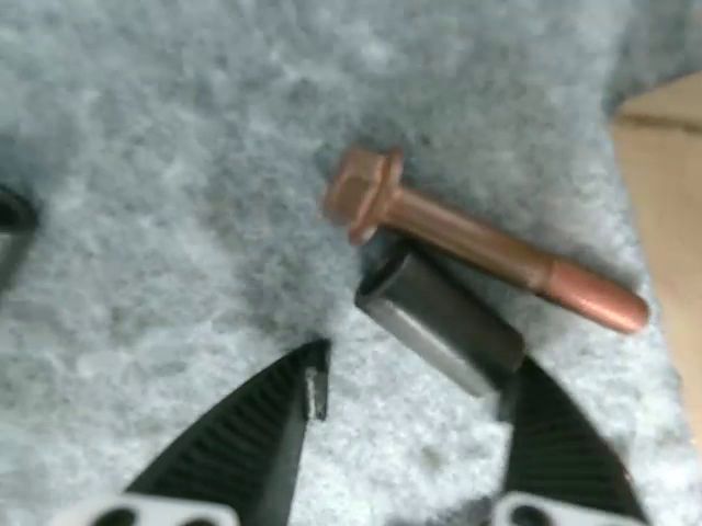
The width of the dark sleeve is 16 mm.
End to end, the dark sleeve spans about 36 mm.
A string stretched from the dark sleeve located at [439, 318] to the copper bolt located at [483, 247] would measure 16 mm.
